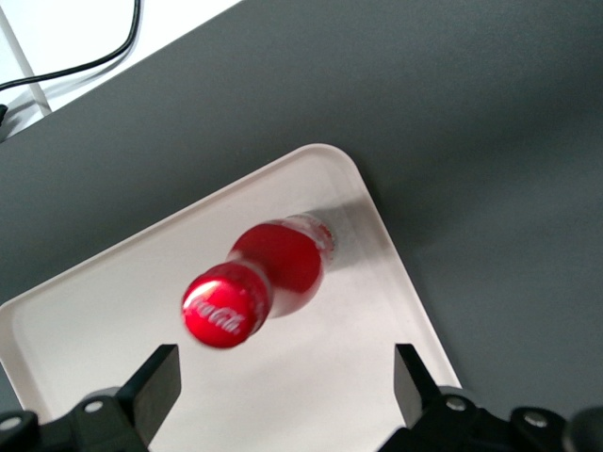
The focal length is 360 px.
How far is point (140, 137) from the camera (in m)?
0.308
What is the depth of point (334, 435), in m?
0.305
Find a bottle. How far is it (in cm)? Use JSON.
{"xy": [273, 291], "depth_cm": 15.0}
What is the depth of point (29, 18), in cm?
32.3
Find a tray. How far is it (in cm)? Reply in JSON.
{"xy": [306, 385], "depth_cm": 30.5}
